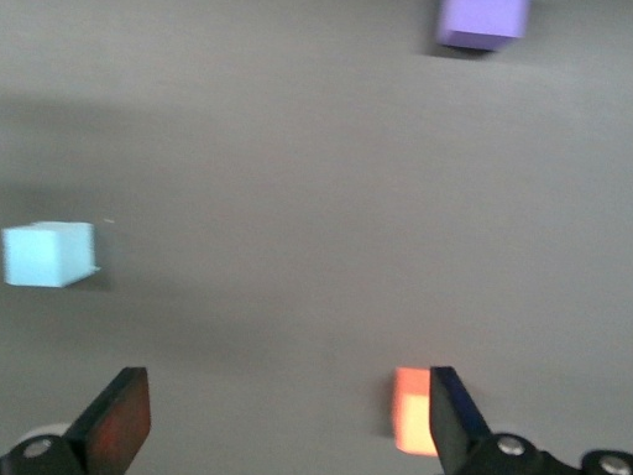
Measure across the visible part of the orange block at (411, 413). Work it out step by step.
Physical span ≈ 8.7 cm
Endpoints: (408, 368), (415, 454)
Span in the image = √((415 − 408)² + (454 − 368)²) = 86 px
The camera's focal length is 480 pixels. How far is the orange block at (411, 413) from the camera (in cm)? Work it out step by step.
Depth = focal length × physical span ÷ span in the image = 480 × 8.7 ÷ 86 = 48.6 cm
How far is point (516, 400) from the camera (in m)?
0.534
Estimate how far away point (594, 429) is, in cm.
53.1
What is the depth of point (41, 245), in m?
0.488
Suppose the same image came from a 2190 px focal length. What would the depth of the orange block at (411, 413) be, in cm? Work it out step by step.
Depth = focal length × physical span ÷ span in the image = 2190 × 8.7 ÷ 86 = 221.5 cm
